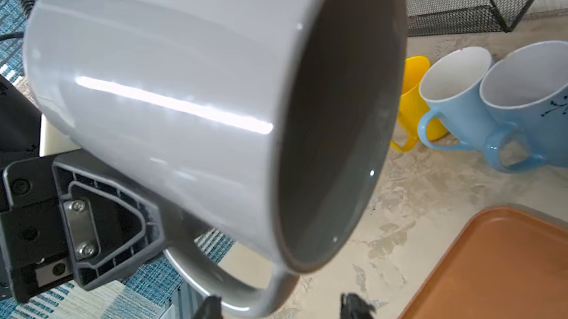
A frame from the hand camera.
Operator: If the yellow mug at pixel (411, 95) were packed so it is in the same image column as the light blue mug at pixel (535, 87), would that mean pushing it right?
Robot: yes
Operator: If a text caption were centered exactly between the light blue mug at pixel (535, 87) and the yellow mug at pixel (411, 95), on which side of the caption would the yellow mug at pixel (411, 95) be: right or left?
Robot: left
